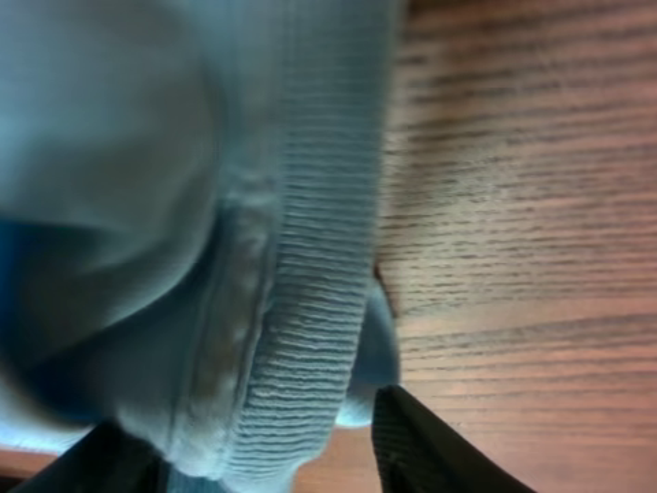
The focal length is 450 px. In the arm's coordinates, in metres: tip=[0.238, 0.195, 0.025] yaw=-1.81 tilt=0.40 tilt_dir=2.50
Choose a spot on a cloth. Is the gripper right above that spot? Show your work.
Cloth: pixel (110, 151)
Going straight down, the gripper lands at: (271, 407)
Gap right in the picture ≈ -0.036 m
Gap up in the picture ≈ 0.044 m
Picture right, in the arm's axes = (cos(yaw), sin(yaw)) = (cos(-1.81), sin(-1.81)) = (-0.237, -0.972)
Picture up, in the arm's axes = (-sin(yaw), cos(yaw)) = (0.972, -0.237)
Move = gap right × picture right + gap up × picture up = -0.036 × (-0.237, -0.972) + 0.044 × (0.972, -0.237) = (0.051, 0.025) m
Target = tip + move = (0.238, 0.195) + (0.051, 0.025) = (0.289, 0.220) m
Distance to move = √(0.051² + 0.025²) = 0.057 m
Lined up (within 0.02 m)? 0.057 ≥ 0.02, so no
